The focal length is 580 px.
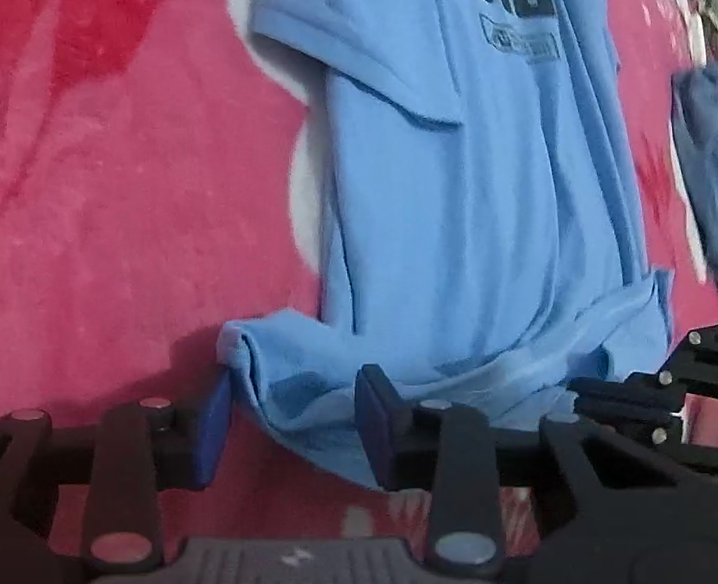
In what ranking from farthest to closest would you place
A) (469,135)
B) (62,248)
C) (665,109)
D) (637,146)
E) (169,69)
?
(665,109), (637,146), (469,135), (169,69), (62,248)

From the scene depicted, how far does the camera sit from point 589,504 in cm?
7.0

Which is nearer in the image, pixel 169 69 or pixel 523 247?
pixel 169 69

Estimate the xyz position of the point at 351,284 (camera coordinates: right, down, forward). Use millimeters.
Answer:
(-3, -3, 216)

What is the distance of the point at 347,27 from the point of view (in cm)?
20.1

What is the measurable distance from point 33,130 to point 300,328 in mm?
100

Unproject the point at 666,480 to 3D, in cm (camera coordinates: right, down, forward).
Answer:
(4.9, 3.0, 7.9)

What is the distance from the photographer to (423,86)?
24.5cm

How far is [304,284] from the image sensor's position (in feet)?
0.679

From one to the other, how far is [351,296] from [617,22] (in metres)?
0.505

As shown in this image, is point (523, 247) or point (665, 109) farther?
point (665, 109)

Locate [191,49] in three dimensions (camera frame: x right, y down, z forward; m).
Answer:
(-0.056, -0.083, 0.181)

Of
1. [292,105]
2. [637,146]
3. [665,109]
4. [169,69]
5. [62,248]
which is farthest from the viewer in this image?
[665,109]

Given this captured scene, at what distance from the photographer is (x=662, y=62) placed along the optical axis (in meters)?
0.649

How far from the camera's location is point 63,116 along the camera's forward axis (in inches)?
5.84

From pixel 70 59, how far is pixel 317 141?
9.9 centimetres

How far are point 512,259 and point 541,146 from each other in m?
0.084

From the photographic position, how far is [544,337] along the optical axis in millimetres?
298

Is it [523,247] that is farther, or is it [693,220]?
[693,220]

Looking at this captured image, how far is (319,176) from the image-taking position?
218mm

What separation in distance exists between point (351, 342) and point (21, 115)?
130 mm

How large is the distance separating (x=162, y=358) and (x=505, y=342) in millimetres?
173

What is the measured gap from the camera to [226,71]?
191mm
